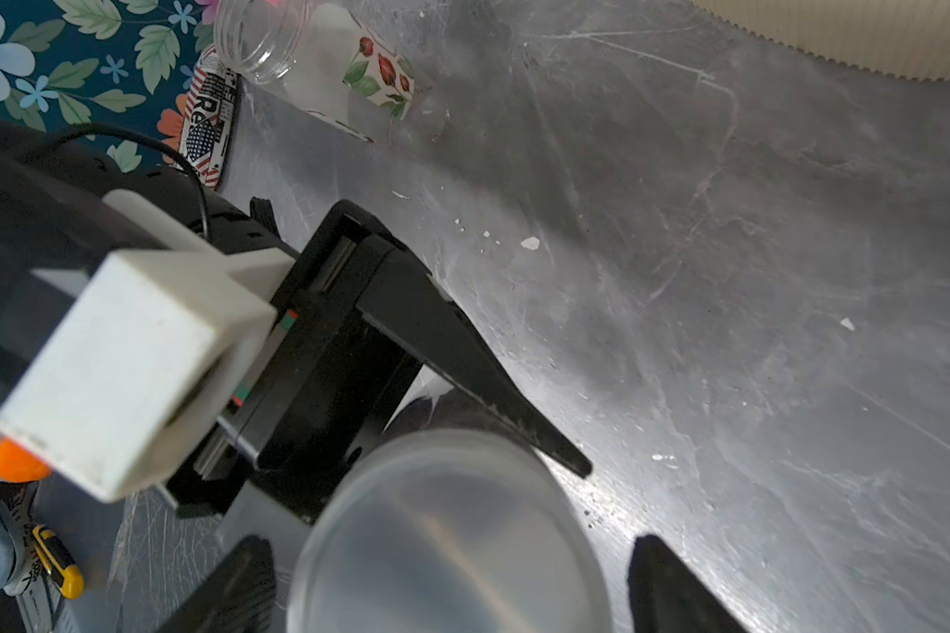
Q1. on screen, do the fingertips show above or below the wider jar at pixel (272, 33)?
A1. below

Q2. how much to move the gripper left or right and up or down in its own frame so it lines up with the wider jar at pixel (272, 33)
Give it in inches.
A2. 3.7 left and 3.1 up

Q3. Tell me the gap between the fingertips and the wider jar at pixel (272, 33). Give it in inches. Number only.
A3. 10.7

